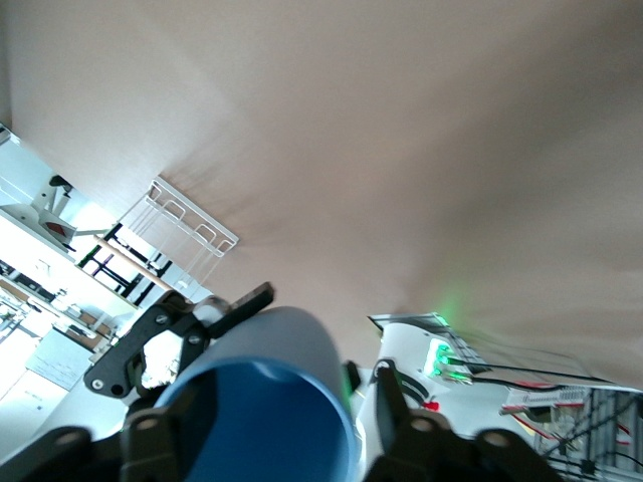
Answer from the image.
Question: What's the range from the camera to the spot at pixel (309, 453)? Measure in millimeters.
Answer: I'd estimate 172 mm.

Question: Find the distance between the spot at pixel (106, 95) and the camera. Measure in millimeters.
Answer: Estimated at 715 mm.

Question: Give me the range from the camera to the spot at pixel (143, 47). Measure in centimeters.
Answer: The depth is 57.5 cm.

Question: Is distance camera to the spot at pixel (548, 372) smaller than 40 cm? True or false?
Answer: false

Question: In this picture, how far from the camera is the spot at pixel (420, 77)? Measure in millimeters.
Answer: Somewhere near 418 mm.

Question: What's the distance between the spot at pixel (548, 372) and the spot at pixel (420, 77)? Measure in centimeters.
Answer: It comes to 63.4 cm.

